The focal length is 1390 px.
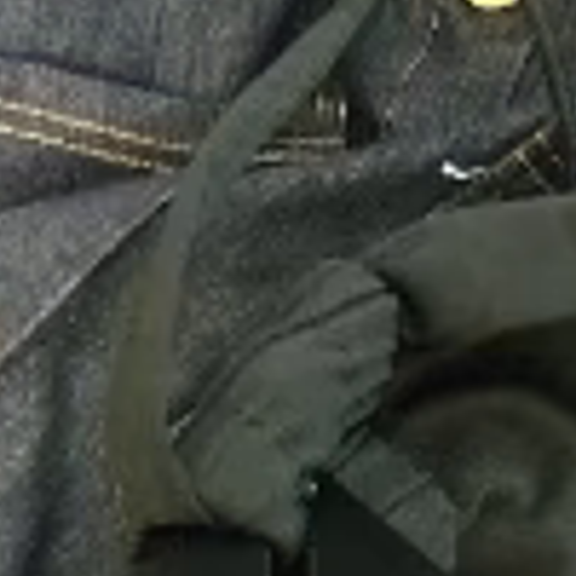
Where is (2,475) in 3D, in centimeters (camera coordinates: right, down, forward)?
(-6.8, 4.5, 33.2)

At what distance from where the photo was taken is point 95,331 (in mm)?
329

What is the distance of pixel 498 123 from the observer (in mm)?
322

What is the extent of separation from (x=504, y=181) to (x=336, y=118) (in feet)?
0.143

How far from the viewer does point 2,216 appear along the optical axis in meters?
0.327

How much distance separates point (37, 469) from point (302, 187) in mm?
94

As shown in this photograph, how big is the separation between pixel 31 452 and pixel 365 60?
0.124 metres

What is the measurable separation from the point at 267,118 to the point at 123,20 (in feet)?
0.142

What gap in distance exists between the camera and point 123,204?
0.319 meters

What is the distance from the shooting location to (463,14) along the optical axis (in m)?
0.332

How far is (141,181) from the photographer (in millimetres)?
321

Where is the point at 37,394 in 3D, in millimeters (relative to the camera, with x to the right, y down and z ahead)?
(-60, 25, 330)

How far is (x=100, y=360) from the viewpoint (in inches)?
13.05

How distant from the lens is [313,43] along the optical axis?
333 mm

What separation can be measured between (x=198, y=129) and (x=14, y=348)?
6.9 centimetres

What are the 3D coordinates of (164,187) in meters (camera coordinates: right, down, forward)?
(-0.029, -0.023, 0.319)

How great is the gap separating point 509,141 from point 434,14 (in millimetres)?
39

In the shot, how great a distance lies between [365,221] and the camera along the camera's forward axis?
323mm
